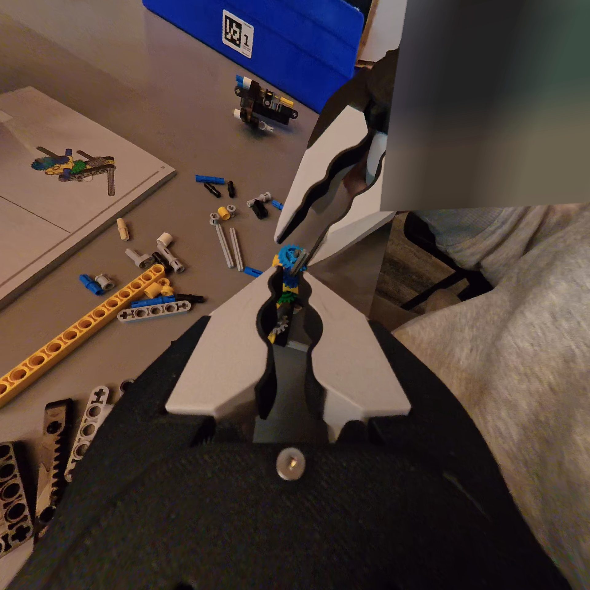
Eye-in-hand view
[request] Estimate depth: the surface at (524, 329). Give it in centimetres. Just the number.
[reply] 12.9
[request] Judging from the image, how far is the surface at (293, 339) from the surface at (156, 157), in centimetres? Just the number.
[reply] 19.3
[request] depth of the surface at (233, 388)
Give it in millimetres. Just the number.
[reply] 69
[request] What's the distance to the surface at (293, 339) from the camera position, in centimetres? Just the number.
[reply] 17.6
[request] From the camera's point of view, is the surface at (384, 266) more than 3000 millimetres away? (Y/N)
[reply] N.
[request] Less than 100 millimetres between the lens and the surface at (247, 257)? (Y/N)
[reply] N.
